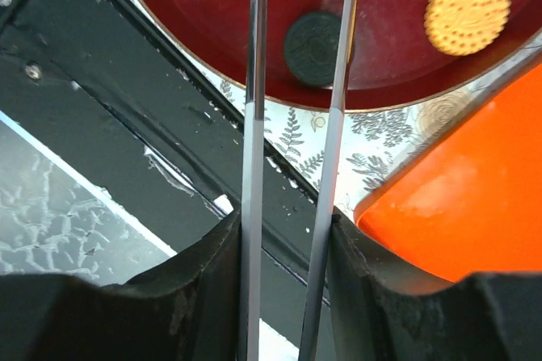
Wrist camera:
how far forward along the gripper's pointing direction is the orange box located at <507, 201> relative to the finger tips
Measure in mm. Roughly is fine.

75

Suppose you drive the end effector forward by 300 millimeters. Would you still come up short of the round cookie located at <467, 11>?

no

gripper axis vs the round cookie located at <467, 11>: inside 50 millimeters?

no

How far to the left or right of where the gripper is pointing is the orange box (mm)? Roughly is fine. Positive means right.

173

